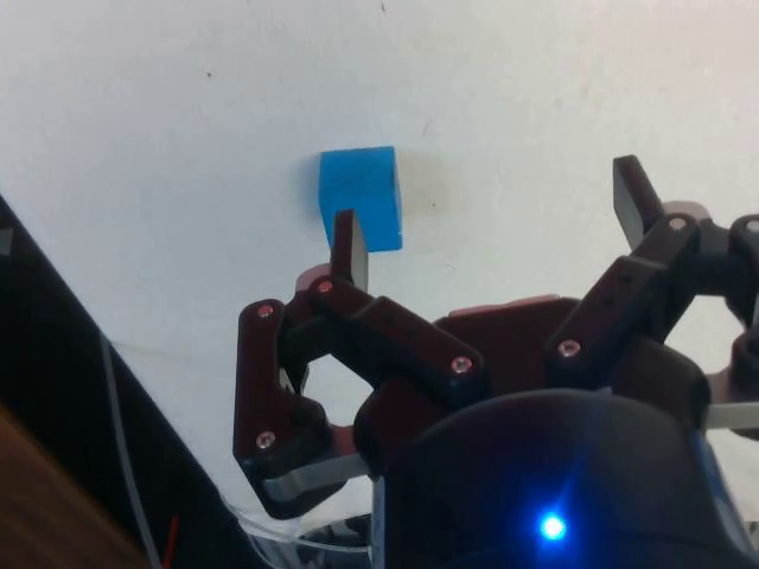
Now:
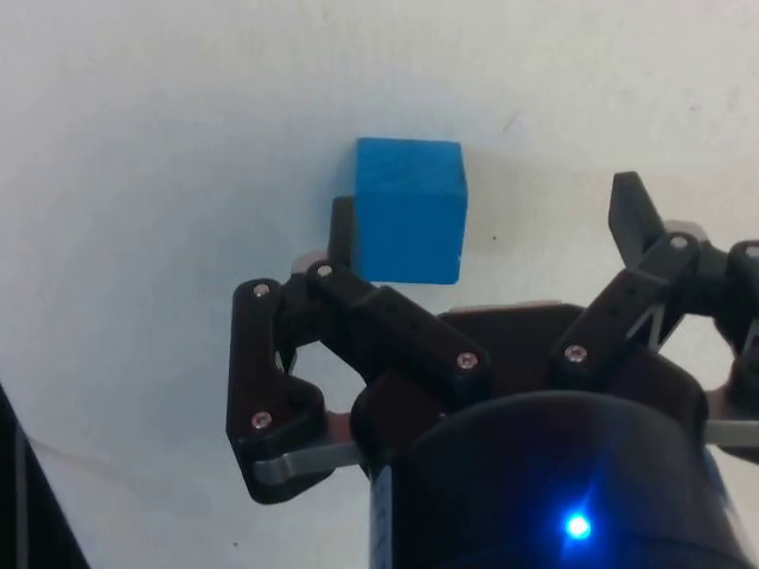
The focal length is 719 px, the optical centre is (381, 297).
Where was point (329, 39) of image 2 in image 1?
[285, 94]
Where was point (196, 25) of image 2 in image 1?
[194, 98]
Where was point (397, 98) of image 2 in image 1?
[342, 124]
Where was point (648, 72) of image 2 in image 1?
[515, 84]
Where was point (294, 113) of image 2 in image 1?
[272, 143]
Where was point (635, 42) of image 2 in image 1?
[500, 66]
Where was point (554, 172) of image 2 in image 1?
[465, 156]
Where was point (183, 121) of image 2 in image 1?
[198, 158]
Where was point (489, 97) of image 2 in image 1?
[406, 115]
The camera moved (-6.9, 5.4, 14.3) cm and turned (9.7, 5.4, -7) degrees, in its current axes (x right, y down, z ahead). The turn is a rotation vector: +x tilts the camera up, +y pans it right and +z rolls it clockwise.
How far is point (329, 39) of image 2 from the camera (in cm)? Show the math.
Match in image 1: (285, 94)
Lens distortion: small
With the camera's turn undone = (285, 94) rotated by (-9.7, -5.4, 7) degrees = (237, 204)
Parallax in y = 204 − 39 = 165 px
Pixels from centre = 204 − 297 = -93 px
Depth = (focal length × move down − pixels from centre × move ahead) ÷ parallax = (719 × 5.4 − (-93) × 14.3) ÷ 165 = (3882.6 − (-1329.9)) ÷ 165 = 5212.5 ÷ 165 = 31.6 cm
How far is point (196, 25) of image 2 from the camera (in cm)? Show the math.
Match in image 1: (194, 98)
Lens distortion: small
With the camera's turn undone = (194, 98) rotated by (-9.7, -5.4, 7) degrees = (146, 196)
Parallax in y = 196 − 25 = 171 px
Pixels from centre = 196 − 297 = -101 px
Depth = (focal length × move down − pixels from centre × move ahead) ÷ parallax = (719 × 5.4 − (-101) × 14.3) ÷ 171 = (3882.6 − (-1444.3)) ÷ 171 = 5326.9 ÷ 171 = 31.2 cm
